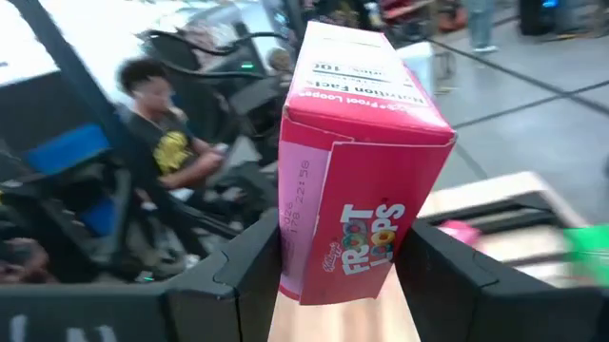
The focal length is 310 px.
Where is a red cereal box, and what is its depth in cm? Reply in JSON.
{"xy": [366, 141], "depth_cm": 7.4}
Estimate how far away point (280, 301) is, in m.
0.651
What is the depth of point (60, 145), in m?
2.225
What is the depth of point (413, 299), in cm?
8.5
